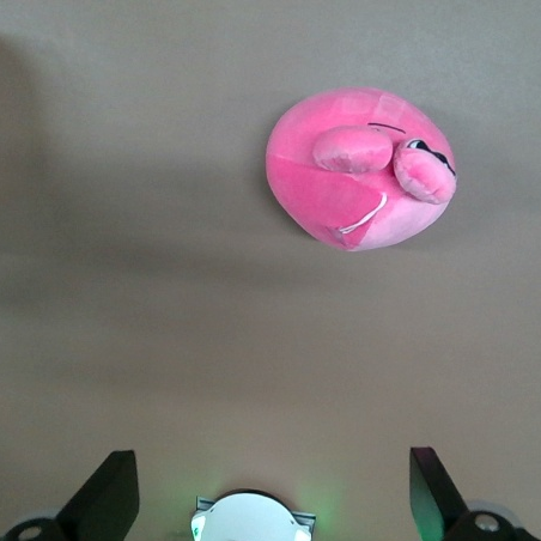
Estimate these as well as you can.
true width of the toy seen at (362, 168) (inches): 6.6
